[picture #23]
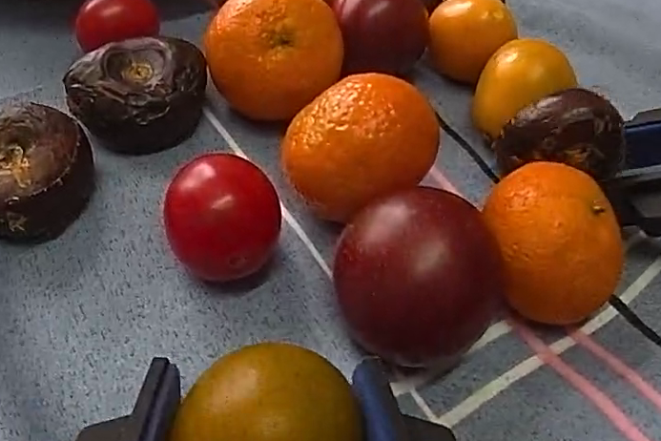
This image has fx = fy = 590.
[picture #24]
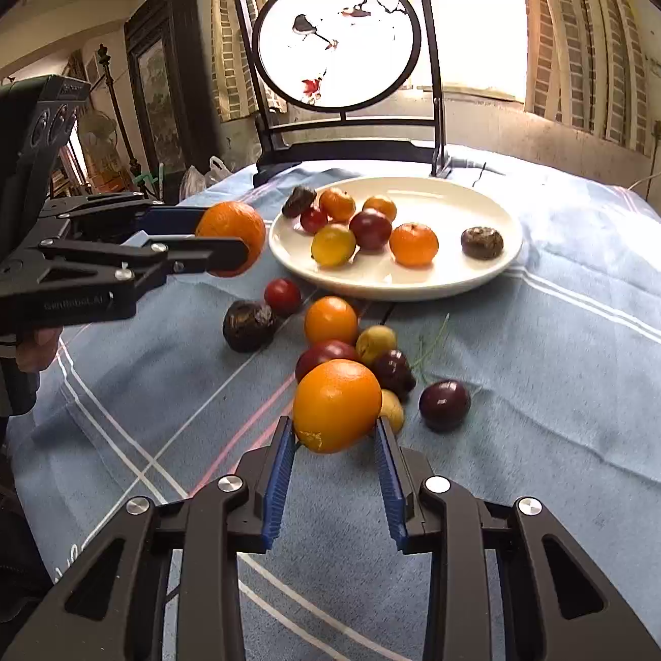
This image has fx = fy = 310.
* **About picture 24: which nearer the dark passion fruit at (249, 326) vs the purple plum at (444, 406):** purple plum
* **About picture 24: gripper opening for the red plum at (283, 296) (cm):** 2.8
